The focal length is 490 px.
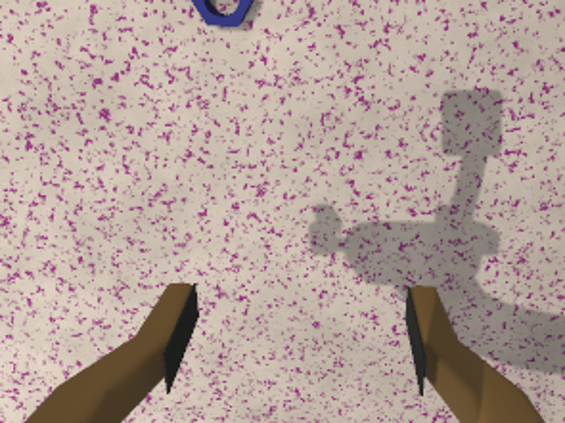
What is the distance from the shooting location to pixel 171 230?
37.7 centimetres

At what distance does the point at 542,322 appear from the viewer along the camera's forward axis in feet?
1.293

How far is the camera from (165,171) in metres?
0.354

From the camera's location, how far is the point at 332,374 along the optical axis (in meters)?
0.433

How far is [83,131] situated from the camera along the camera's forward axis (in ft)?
1.130

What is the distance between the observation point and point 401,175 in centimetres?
34.2

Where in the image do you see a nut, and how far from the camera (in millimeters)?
[205,0], 285 millimeters

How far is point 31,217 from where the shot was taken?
1.246 feet
